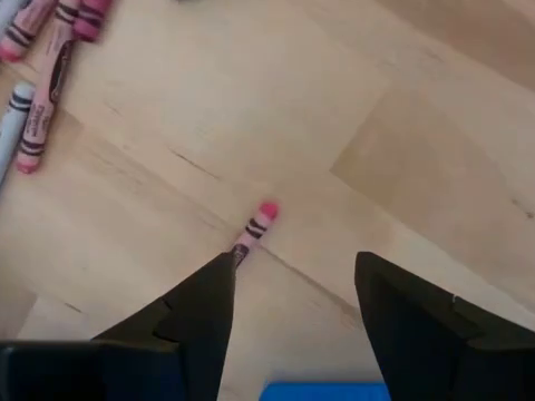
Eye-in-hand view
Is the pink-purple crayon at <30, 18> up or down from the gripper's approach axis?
up
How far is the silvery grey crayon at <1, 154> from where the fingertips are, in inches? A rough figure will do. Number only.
6
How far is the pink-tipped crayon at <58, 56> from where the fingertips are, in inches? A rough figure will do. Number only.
5
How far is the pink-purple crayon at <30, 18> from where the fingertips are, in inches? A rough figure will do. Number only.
6
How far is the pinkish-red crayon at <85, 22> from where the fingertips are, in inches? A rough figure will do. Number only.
5
